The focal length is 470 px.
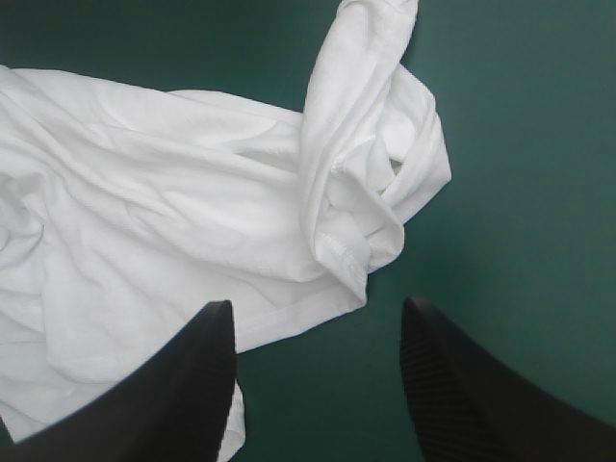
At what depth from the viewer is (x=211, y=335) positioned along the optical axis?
0.325 ft

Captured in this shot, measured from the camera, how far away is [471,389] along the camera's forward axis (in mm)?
78

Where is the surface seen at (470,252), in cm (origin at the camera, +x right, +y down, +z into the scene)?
(9.8, 2.6, 28.6)

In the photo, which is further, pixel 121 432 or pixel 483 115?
pixel 483 115

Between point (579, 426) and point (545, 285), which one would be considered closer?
point (579, 426)

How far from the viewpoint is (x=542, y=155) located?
27.6cm

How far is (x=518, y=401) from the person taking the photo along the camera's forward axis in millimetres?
74

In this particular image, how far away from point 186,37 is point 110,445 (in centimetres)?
31.1

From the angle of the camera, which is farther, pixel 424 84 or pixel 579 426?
pixel 424 84

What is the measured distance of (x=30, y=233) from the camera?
13.60 inches

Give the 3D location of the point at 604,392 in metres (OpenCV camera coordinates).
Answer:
(0.167, 0.103, 0.269)

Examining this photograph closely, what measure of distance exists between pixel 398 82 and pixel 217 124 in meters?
0.118

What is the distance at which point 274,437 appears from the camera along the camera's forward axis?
0.314 meters

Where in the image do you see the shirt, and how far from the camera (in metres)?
(174, 212), 0.318 metres

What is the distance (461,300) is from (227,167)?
0.543 feet

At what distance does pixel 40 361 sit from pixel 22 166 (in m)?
0.141

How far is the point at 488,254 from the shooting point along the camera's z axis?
283 millimetres

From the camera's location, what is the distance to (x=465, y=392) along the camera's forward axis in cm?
7.7
